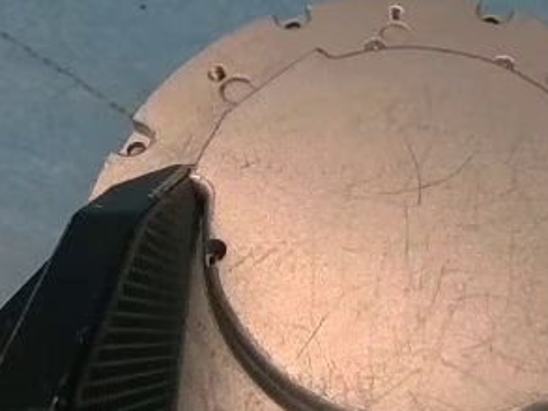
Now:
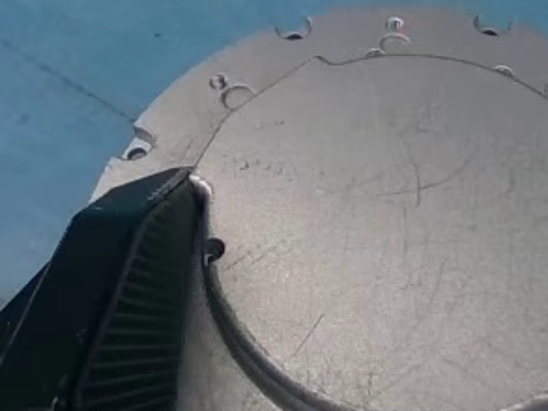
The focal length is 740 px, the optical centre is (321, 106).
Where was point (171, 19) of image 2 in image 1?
out of view
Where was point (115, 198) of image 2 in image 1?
on the gripper
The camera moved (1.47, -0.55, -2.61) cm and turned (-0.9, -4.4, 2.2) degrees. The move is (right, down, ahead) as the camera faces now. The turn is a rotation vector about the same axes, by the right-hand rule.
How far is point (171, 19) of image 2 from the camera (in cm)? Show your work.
Same point in image 1: out of view, so can't triangulate
Depth: about 20.2 cm
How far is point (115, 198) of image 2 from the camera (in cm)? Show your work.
Same point in image 1: it moves with the camera, so can't triangulate
Depth: about 8.6 cm
